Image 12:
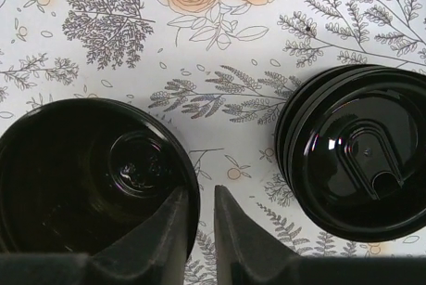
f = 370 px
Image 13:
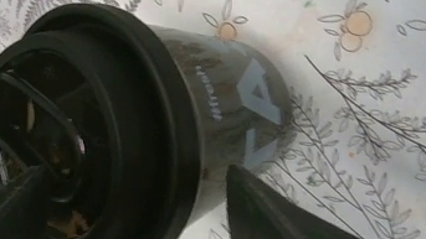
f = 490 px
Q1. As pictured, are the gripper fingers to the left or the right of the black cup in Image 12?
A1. right

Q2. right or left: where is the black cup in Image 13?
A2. left

